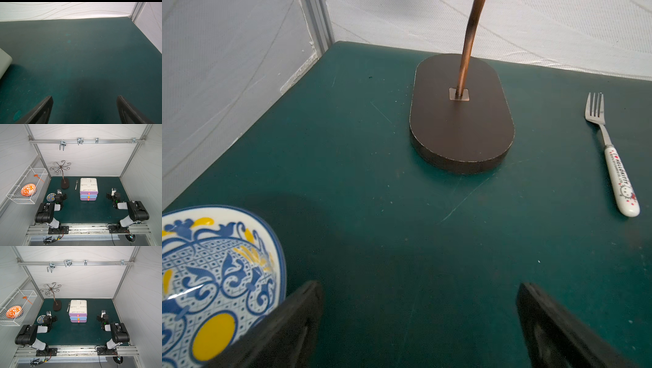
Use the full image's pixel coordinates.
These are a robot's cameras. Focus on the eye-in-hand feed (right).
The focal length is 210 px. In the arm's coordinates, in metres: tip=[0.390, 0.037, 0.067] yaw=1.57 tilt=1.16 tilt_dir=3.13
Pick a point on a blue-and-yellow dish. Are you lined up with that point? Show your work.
Blue-and-yellow dish: at (193, 271)
Spot straight below the gripper: (419, 317)
Gap right in the image: about -0.153 m
Gap up in the image: about 0.022 m
Image right, in the arm's axes = (cos(yaw), sin(yaw)) = (cos(1.57), sin(1.57)) = (0.001, 1.000)
Image up, in the arm's axes = (-sin(yaw), cos(yaw)) = (-1.000, 0.001)
Move = gap right * image right + gap up * image up = -0.153 * (0.001, 1.000) + 0.022 * (-1.000, 0.001) = (-0.022, -0.153) m
Goal = tip + move = (0.390, 0.037) + (-0.022, -0.153) = (0.368, -0.116) m
Length of the move = sqrt((-0.022)^2 + (-0.153)^2) = 0.155 m
Lined up (within 0.02 m)? 0.155 >= 0.02, so no
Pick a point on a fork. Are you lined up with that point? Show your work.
Fork: at (614, 165)
Spot straight below the gripper: (419, 317)
Gap right in the image: about 0.210 m
Gap up in the image: about 0.131 m
Image right, in the arm's axes = (cos(yaw), sin(yaw)) = (cos(1.57), sin(1.57)) = (0.001, 1.000)
Image up, in the arm's axes = (-sin(yaw), cos(yaw)) = (-1.000, 0.001)
Move = gap right * image right + gap up * image up = 0.210 * (0.001, 1.000) + 0.131 * (-1.000, 0.001) = (-0.131, 0.210) m
Goal = tip + move = (0.390, 0.037) + (-0.131, 0.210) = (0.259, 0.247) m
Length of the move = sqrt((-0.131)^2 + 0.210^2) = 0.248 m
Lined up (within 0.02 m)? 0.248 >= 0.02, so no
